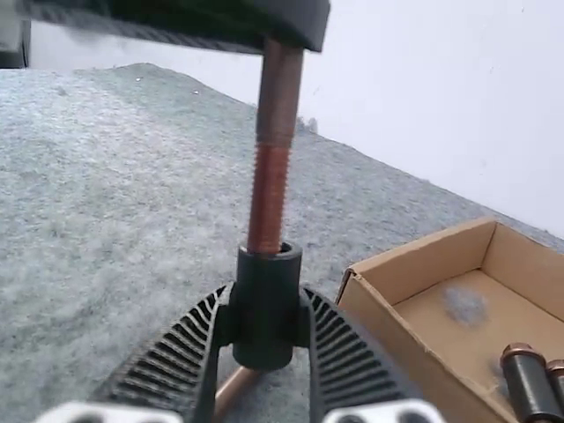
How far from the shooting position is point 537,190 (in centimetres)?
37.3

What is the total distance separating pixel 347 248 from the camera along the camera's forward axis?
0.285 meters

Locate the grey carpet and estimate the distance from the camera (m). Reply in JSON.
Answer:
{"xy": [98, 176], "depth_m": 0.309}

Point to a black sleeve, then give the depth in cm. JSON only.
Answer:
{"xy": [264, 285], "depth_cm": 11.0}

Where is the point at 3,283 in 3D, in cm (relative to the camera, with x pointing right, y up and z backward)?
(-14.3, -3.5, -19.8)

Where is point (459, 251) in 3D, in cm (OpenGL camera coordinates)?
(10.9, -2.6, -25.8)

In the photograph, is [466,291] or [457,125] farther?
[457,125]

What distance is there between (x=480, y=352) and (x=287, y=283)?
157 mm

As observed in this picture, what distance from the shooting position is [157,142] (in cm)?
39.3

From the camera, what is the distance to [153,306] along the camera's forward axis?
0.203m

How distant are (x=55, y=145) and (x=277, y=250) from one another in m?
0.312

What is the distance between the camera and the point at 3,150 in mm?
317

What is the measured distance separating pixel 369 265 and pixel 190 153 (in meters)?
0.248

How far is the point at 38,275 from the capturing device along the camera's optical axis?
207mm

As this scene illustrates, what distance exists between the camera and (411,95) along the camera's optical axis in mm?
426

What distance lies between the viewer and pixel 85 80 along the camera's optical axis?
530mm

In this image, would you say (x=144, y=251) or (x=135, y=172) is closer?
(x=144, y=251)

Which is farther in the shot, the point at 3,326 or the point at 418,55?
the point at 418,55

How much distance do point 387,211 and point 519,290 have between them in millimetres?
120
